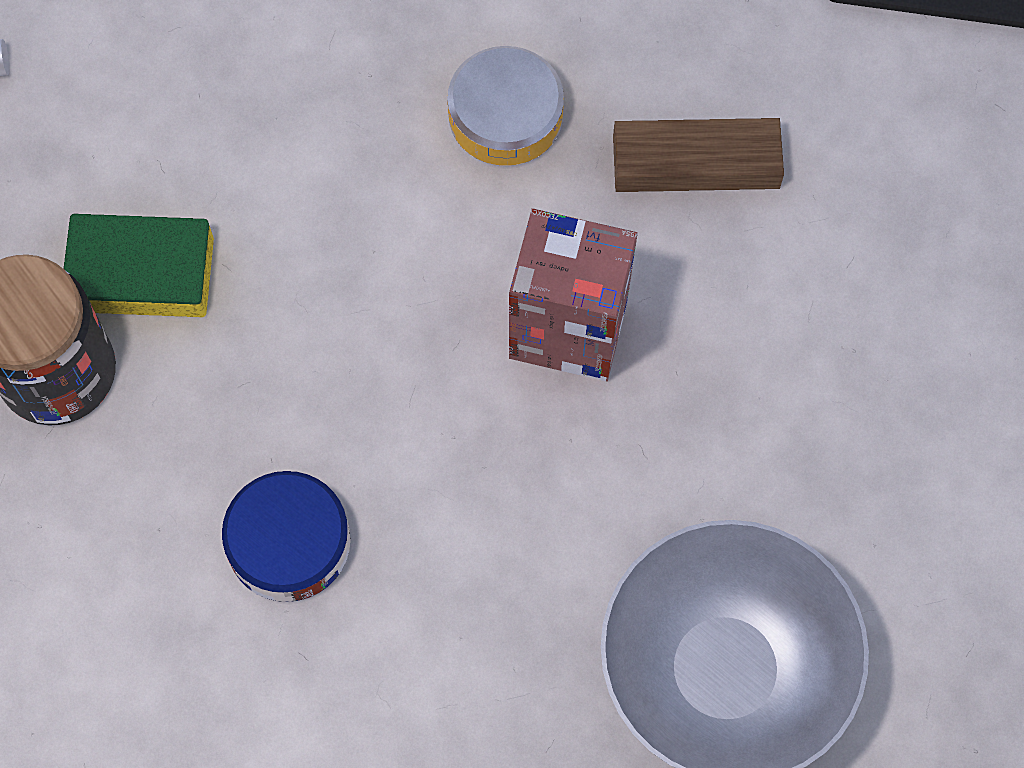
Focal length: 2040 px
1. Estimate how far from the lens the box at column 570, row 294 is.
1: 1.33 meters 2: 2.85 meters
1: 1.33 meters
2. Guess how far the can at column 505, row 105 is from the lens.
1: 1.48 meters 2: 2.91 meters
1: 1.48 meters
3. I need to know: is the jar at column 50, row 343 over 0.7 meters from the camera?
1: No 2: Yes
2: Yes
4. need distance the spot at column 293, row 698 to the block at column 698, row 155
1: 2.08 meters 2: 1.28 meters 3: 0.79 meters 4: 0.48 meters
4: 0.48 meters
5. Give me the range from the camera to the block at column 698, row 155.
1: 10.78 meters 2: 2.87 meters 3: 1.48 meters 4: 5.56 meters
3: 1.48 meters
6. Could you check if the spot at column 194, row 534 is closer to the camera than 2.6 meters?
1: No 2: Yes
2: Yes
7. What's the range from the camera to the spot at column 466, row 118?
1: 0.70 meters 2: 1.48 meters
2: 1.48 meters
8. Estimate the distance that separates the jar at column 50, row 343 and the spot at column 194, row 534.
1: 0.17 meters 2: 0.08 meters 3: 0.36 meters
1: 0.17 meters
